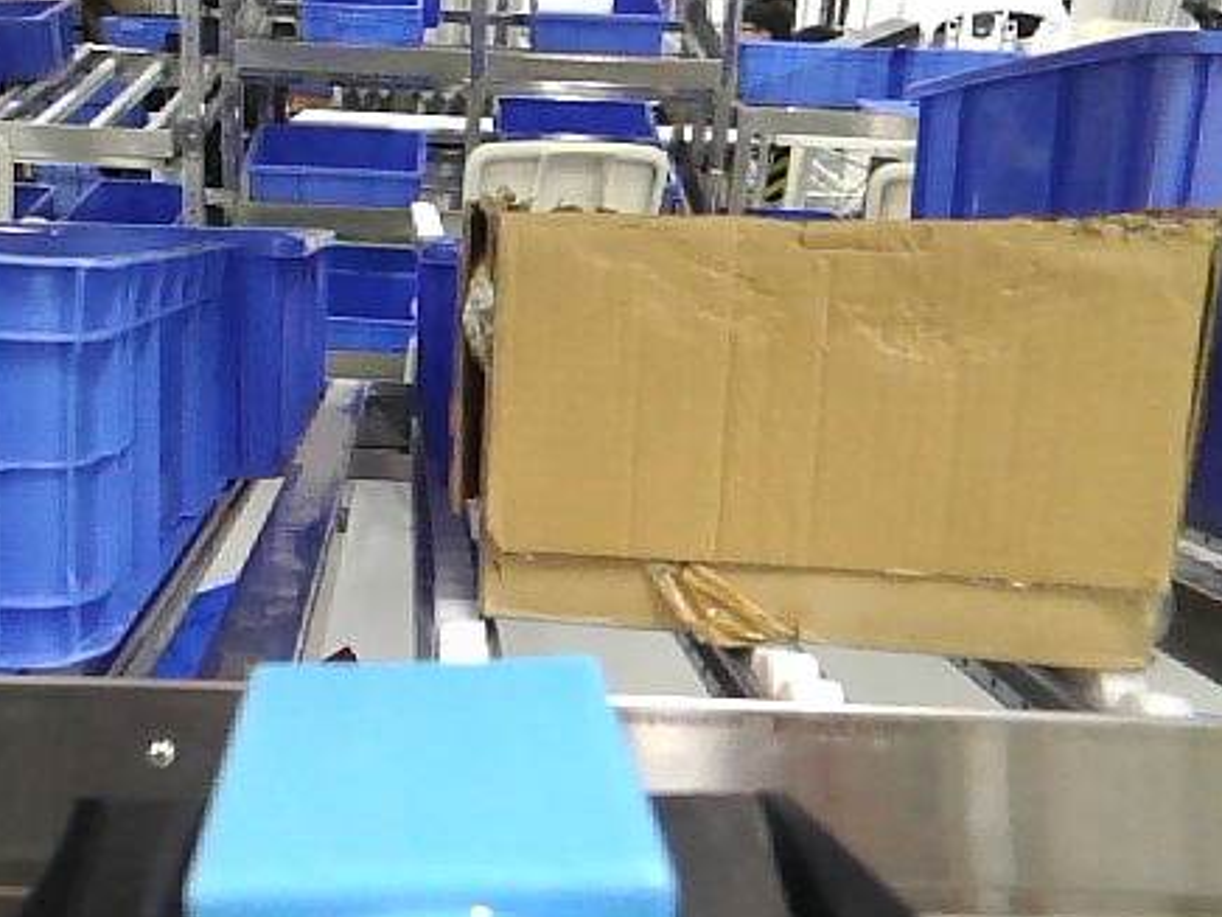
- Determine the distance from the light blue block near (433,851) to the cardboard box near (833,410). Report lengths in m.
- 0.541 m.
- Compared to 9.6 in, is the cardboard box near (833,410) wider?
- No.
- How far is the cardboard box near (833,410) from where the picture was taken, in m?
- 0.593 m.
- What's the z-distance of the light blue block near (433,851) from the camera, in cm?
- 8.6 cm.
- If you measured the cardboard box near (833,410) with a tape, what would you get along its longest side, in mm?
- 339 mm.
